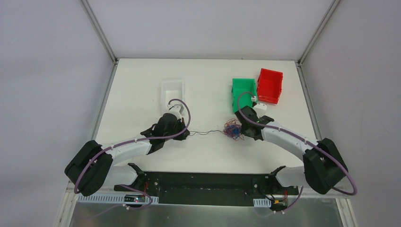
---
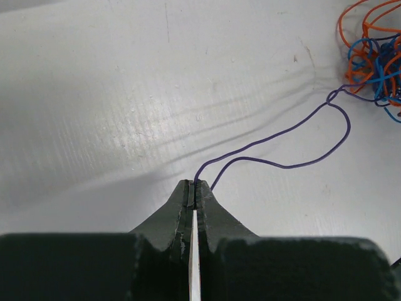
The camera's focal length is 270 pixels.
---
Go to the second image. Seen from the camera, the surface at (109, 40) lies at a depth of one hundred fifty-seven millimetres.
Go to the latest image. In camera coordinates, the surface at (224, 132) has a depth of one hundred ninety-two millimetres.
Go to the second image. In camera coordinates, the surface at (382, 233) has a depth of two hundred seventy-eight millimetres.
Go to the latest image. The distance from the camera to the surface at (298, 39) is two hundred sixteen millimetres.
